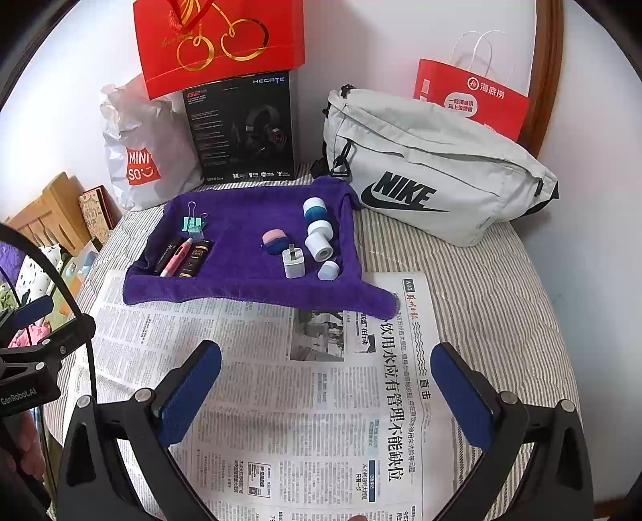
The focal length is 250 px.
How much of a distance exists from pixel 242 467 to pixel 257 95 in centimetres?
53.6

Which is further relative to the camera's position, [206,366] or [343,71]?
[343,71]

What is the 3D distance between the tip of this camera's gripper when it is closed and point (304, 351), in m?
0.15

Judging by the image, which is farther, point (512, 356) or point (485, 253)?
point (485, 253)

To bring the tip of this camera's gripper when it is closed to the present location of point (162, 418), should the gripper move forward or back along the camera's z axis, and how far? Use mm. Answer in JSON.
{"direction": "back", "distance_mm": 74}

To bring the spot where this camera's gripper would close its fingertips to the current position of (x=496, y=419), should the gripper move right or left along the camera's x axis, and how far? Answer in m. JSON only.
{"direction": "right", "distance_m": 0.052}

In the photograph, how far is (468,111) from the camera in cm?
33.4

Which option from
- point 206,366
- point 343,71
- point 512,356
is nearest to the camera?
point 206,366

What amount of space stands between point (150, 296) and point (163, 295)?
0.091 feet

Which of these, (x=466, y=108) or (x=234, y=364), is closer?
(x=234, y=364)

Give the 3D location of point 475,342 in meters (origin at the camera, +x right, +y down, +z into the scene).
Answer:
(0.194, 0.091, 0.269)

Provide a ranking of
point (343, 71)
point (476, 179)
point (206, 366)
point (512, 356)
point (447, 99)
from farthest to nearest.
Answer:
point (343, 71)
point (447, 99)
point (476, 179)
point (512, 356)
point (206, 366)

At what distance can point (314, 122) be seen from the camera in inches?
18.43

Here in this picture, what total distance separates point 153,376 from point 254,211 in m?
0.32

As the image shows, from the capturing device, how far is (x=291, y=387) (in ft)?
0.79

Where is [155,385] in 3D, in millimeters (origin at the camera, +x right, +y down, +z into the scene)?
(-208, 138, 225)

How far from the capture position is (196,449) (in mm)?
185

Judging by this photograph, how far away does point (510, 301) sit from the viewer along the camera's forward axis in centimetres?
30.6

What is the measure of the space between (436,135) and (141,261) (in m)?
0.51

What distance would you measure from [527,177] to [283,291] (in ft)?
1.32

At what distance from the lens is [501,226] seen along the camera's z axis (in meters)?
0.42

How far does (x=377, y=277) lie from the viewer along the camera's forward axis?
1.081 feet

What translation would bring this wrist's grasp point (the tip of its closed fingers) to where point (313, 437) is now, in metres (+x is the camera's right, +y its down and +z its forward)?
(-0.014, 0.127, 0.076)

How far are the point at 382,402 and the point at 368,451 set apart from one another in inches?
2.17

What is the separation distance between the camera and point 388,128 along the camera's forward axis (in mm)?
332

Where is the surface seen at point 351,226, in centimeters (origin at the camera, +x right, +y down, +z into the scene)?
(3.6, -6.6, 34.8)

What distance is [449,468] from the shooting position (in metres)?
0.17
